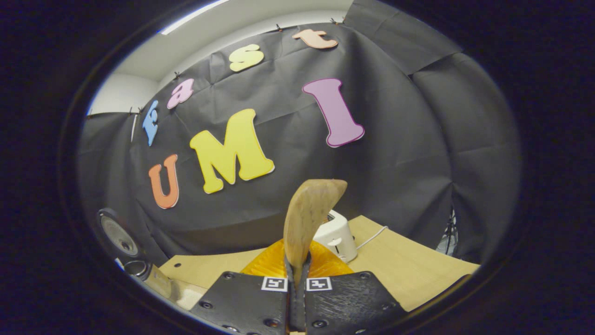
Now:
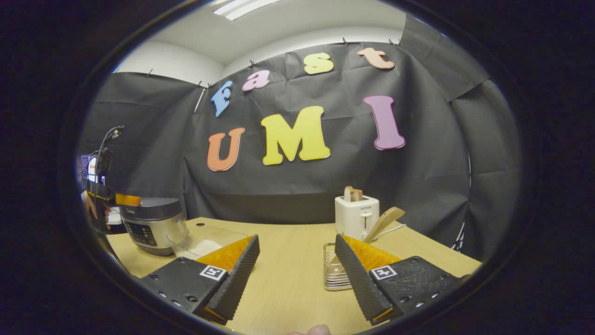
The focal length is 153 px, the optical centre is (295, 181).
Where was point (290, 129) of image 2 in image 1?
[221, 145]
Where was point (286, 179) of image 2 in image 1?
[234, 205]
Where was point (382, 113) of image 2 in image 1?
[329, 101]
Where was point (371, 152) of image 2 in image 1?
[325, 152]
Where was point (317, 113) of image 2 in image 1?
[248, 118]
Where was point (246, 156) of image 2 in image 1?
[186, 186]
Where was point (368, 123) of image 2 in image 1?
[314, 118]
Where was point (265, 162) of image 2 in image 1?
[206, 190]
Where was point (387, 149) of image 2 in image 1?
[344, 144]
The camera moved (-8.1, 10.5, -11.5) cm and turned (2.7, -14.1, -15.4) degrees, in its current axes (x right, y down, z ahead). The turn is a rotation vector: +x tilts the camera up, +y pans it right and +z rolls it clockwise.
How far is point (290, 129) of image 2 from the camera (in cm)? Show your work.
Same point in image 1: (221, 145)
Lens distortion: too large to triangulate
Depth by eye ≈ 75.1 cm
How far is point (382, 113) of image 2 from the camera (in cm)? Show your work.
Same point in image 1: (329, 101)
Lens distortion: too large to triangulate
Depth by eye ≈ 58.4 cm
